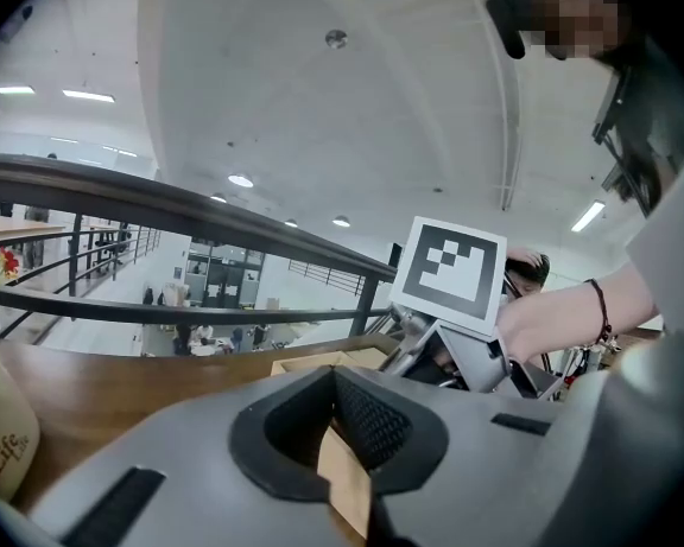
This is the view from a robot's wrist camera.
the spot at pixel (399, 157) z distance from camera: 308 cm.
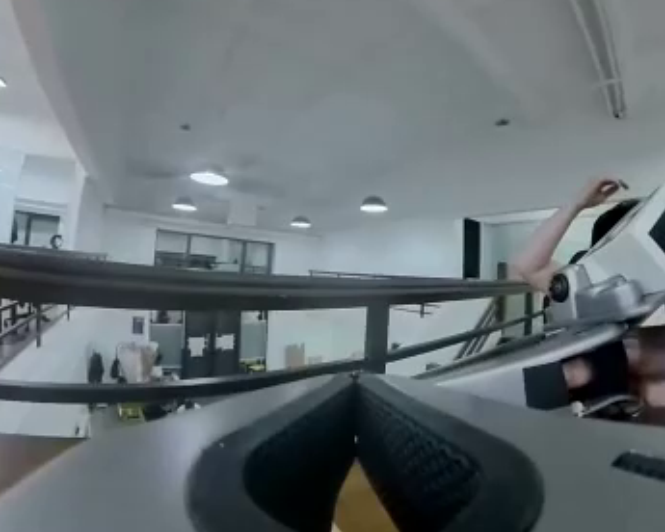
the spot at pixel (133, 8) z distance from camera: 193 cm.
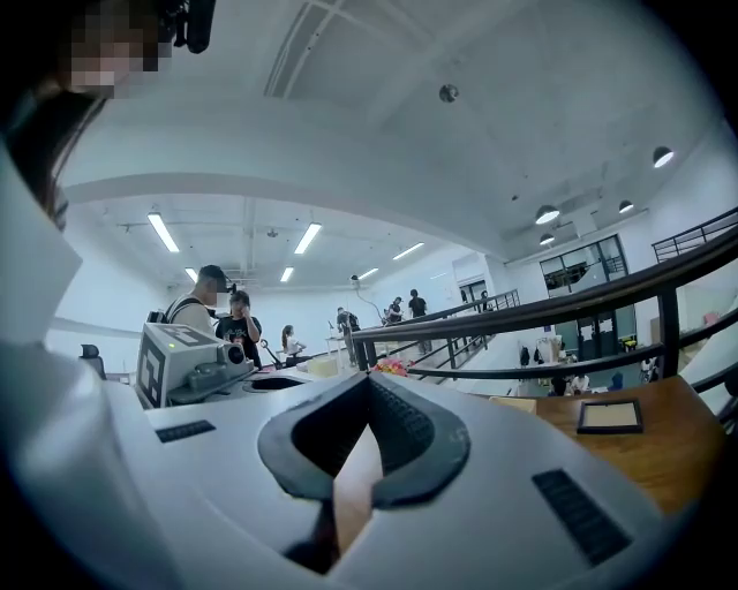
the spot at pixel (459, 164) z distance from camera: 251 cm.
